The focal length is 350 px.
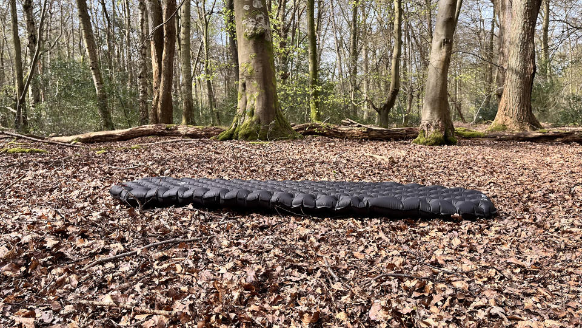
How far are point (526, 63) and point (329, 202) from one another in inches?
327

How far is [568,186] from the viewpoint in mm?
4145

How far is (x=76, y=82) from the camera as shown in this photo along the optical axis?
38.4 ft

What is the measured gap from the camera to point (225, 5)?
13.6 metres

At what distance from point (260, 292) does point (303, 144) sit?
509cm

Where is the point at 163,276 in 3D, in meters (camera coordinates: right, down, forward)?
(-0.85, 0.75, 2.35)

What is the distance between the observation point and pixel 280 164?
5.55 m

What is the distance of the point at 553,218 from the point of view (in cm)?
324

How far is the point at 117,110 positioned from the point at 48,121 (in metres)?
3.06

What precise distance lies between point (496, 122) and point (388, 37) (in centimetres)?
841

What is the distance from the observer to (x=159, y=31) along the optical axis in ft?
33.1

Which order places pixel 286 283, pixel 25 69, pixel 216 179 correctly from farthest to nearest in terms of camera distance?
pixel 25 69 → pixel 216 179 → pixel 286 283

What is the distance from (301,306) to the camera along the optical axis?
2053mm

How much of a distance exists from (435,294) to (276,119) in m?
5.84

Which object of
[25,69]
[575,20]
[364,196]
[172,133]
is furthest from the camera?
[25,69]

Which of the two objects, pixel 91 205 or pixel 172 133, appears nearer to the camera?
pixel 91 205

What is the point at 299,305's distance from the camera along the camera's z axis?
6.77 ft

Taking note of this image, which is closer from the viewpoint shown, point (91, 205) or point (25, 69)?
point (91, 205)

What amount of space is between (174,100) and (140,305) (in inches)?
592

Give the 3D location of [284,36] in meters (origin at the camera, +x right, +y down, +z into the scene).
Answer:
(-0.28, -5.54, 15.27)

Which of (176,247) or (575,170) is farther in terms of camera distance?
(575,170)

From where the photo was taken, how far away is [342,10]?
18.3 meters

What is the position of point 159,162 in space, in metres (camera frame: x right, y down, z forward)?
(-2.04, -0.02, 5.47)
